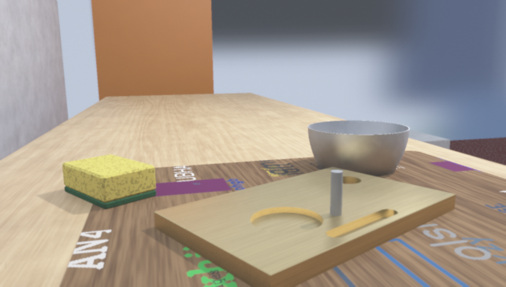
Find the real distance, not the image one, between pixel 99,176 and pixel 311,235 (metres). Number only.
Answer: 0.206
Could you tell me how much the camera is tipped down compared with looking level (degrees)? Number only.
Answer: 11
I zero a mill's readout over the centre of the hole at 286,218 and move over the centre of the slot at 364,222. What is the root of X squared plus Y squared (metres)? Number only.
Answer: 0.056
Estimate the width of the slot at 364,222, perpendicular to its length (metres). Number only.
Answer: 0.013
